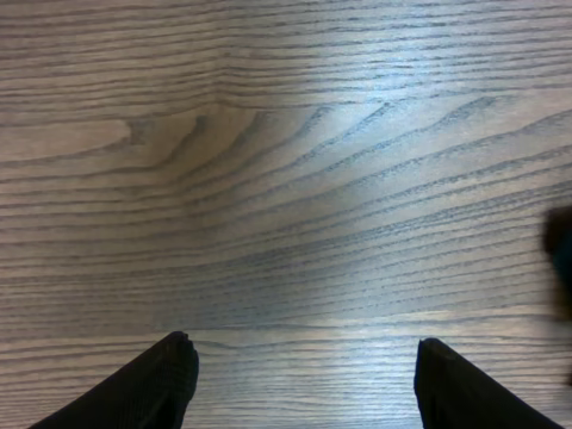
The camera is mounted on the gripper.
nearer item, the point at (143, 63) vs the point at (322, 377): point at (143, 63)
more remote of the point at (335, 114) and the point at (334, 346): point at (334, 346)
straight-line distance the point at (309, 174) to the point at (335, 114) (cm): 3.3
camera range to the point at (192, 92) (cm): 19.7
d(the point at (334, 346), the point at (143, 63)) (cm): 18.6
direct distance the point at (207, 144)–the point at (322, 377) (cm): 15.3
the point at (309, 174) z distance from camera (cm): 20.5
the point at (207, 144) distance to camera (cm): 20.3
